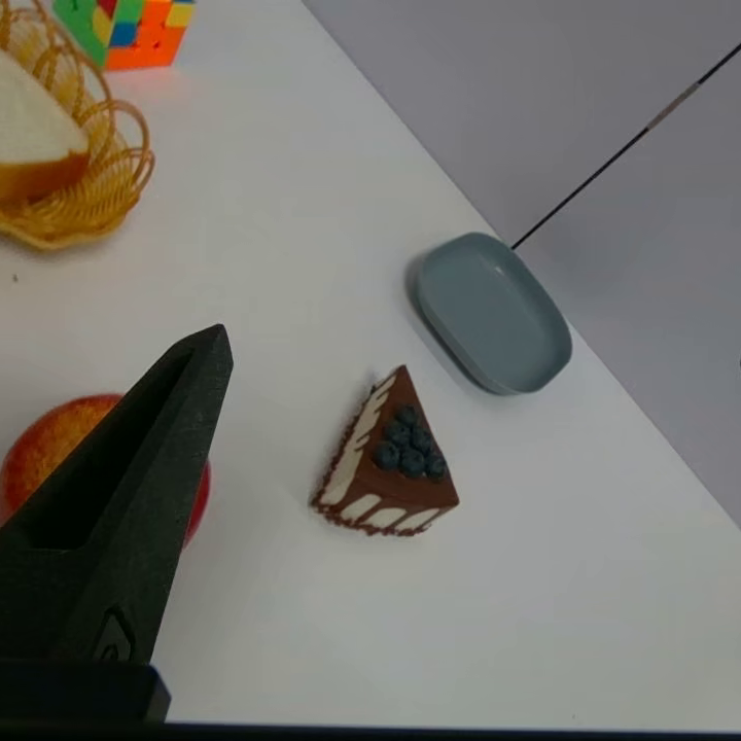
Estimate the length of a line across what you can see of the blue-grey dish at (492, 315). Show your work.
Actual size ≈ 13.5 cm
Edges: (438, 248), (547, 382)
Size in the image = sqrt((547 - 438)^2 + (382 - 248)^2) = 173 px
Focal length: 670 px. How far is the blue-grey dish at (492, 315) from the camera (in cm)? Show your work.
Distance = focal length * actual size / size in the image = 670 * 13.5 / 173 = 52.3 cm
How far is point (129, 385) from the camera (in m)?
0.34
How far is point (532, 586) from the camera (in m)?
0.44
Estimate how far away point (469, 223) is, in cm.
59.4
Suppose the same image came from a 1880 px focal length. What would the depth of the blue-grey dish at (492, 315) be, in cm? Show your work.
Distance = focal length * actual size / size in the image = 1880 * 13.5 / 173 = 146.7 cm
